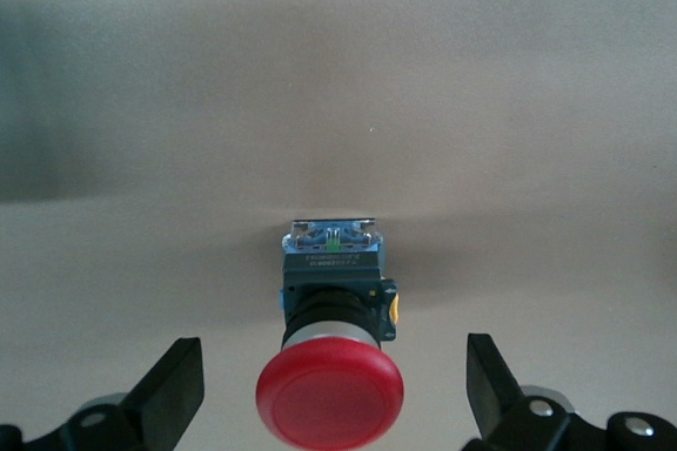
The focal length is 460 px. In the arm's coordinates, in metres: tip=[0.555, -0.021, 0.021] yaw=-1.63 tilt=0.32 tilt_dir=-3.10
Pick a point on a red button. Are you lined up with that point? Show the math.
Red button: pixel (329, 399)
Going straight down, the gripper lands at: (337, 347)
Offset right in the image ≈ -0.001 m
Offset up in the image ≈ 0.016 m (measured parallel to the ground, though from here the point appears below the landing spot)
Image right, in the arm's axes = (cos(yaw), sin(yaw)) = (cos(-1.63), sin(-1.63)) = (-0.059, -0.998)
Image up, in the arm's axes = (-sin(yaw), cos(yaw)) = (0.998, -0.059)
Move = offset right × image right + offset up × image up = -0.001 × (-0.059, -0.998) + 0.016 × (0.998, -0.059) = (0.016, 0.000) m
New position = tip + move = (0.555, -0.021) + (0.016, 0.000) = (0.571, -0.021) m
Length of the move = √(0.016² + 0.000²) = 0.016 m
Lined up (within 0.02 m)? 0.016 < 0.02, so yes
